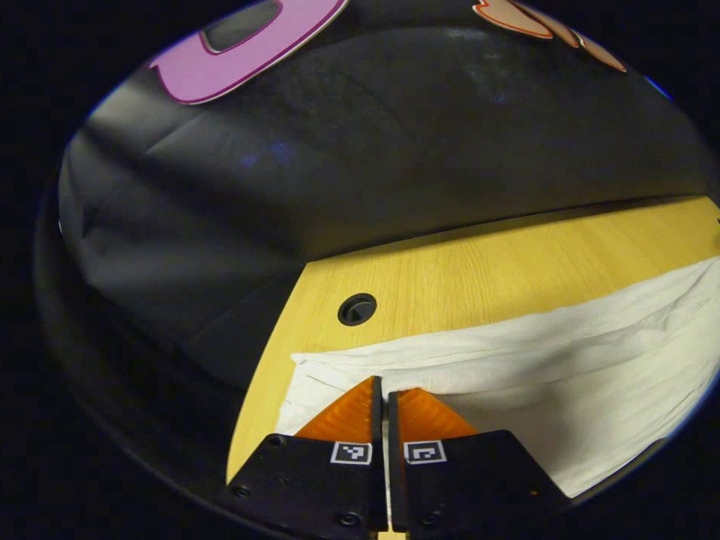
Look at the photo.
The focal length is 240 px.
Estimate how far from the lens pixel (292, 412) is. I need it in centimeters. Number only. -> 15.6
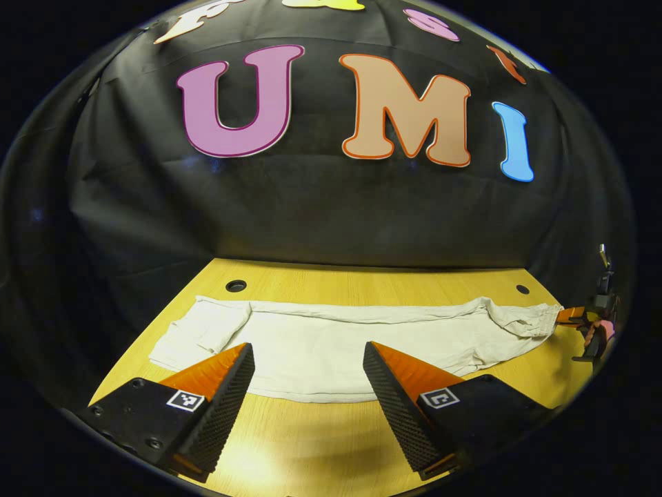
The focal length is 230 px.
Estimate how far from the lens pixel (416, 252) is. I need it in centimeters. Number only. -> 56.5
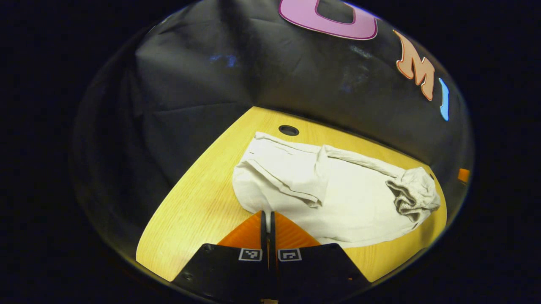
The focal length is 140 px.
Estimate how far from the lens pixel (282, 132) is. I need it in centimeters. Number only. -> 31.0
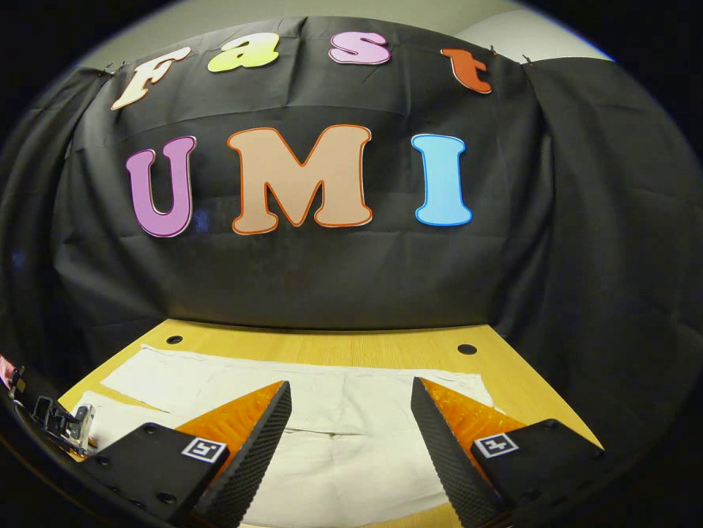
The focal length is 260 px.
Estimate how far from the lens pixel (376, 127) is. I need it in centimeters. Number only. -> 49.0
